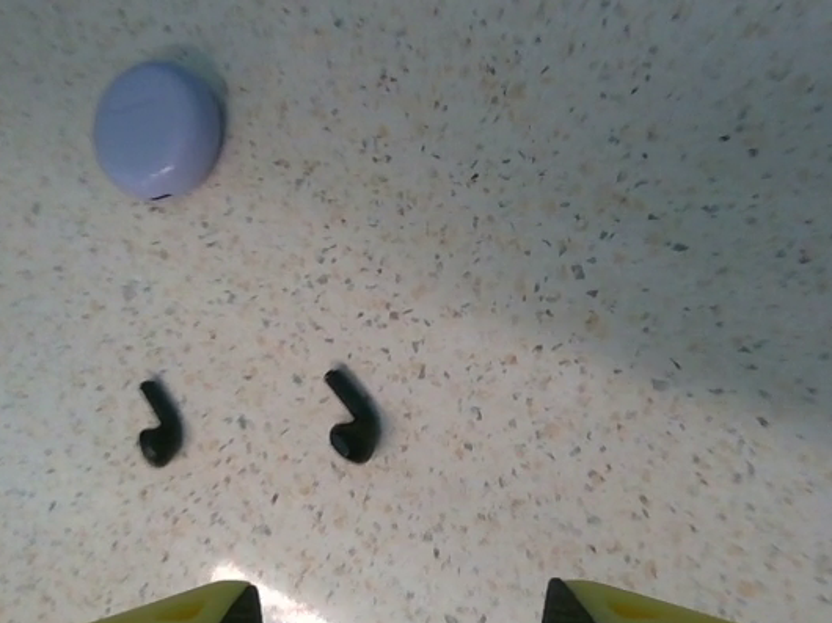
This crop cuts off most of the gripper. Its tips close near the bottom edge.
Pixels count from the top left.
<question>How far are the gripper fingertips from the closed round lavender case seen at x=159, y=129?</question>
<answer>Looks like 19.0 cm.</answer>
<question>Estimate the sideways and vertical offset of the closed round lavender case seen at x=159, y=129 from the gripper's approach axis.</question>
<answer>Go 8.4 cm to the left and 5.7 cm up.</answer>
